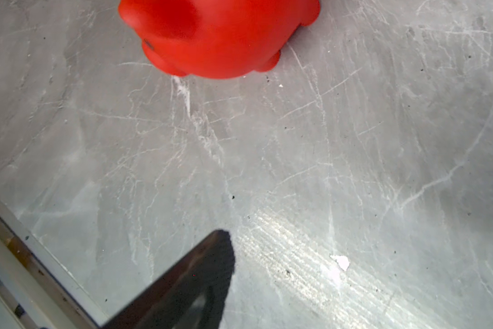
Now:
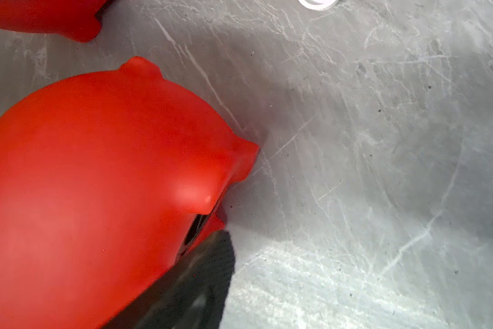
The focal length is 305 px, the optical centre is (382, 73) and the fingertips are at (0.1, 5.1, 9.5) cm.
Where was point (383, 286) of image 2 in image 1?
[404, 213]
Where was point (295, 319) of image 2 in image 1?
[327, 224]
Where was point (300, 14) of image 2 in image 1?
out of view
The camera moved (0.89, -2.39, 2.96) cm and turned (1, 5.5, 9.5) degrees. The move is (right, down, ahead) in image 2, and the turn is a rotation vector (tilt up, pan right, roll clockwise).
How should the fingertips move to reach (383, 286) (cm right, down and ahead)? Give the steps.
Match in image 1: (404, 213)
Lens distortion: small
With the camera's turn undone = (404, 213) rotated by (-1, -5.5, -9.5) degrees = (398, 215)
Parallax in y = 215 - 286 = -71 px
Pixels from centre = 215 - 73 = 142 px
Depth = (focal length * move down - pixels from centre * move ahead) / parallax = (305 * (-2.39) - 142 * 2.96) / (-71) = (-728.95 - 420.32) / (-71) = -1149.27 / (-71) = 16.2 cm
Right of the camera ~ 0.1 cm
Down from the camera ~ 10.5 cm
From the fingertips = (right, down, depth) - fingertips = (0.1, 10.5, 16.2) - (0.1, 5.1, 9.5) = (0.0, 5.4, 6.7) cm
If I closed now, would that point be between the fingertips? no
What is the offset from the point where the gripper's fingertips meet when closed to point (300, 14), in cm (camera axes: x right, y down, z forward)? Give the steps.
Match in image 1: out of view, so can't triangulate
Depth by eye ~ 22.5 cm
Right of the camera ~ -6.0 cm
Down from the camera ~ -4.0 cm
From the fingertips = (right, down, depth) - fingertips = (-6.0, -4.0, 22.5) - (0.1, 5.1, 9.5) = (-6.1, -9.1, 13.0) cm
If I closed now, would that point be between the fingertips? no
